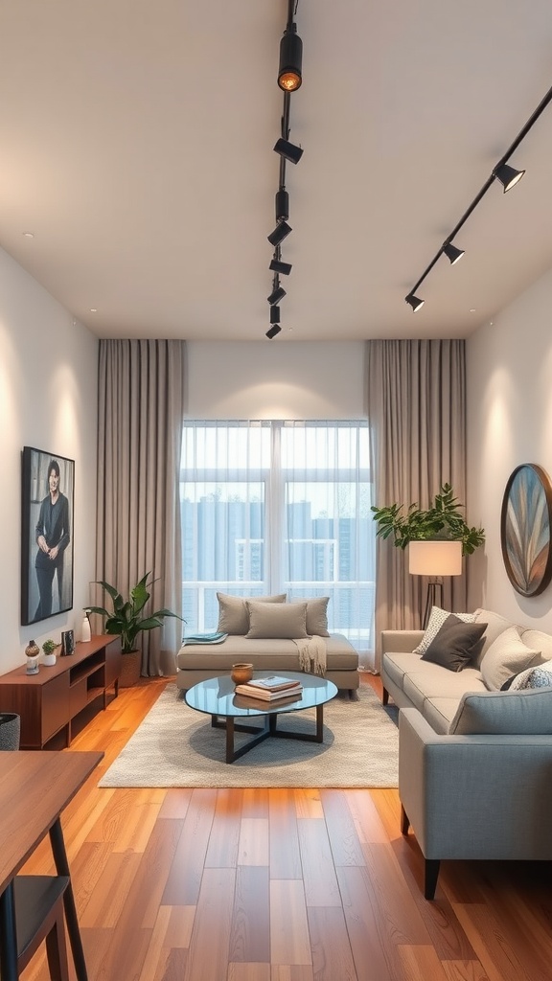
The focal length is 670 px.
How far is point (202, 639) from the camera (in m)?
5.457
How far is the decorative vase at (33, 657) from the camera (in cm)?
403.1
